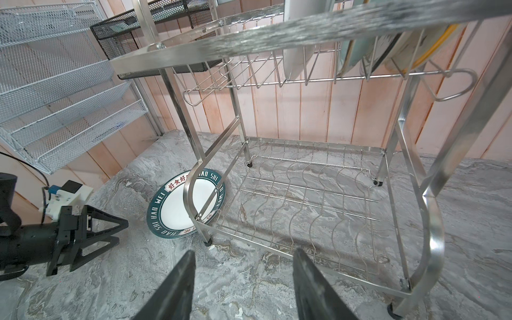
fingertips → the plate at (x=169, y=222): 40.2 centimeters
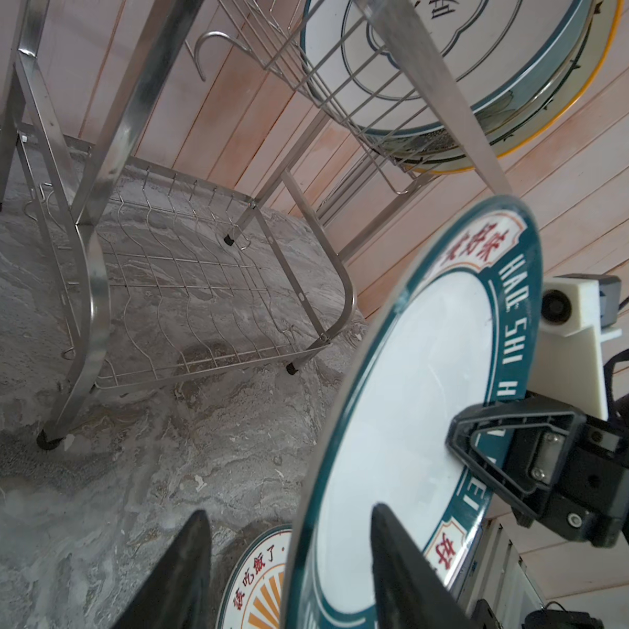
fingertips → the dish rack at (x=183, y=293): 38.5 centimeters
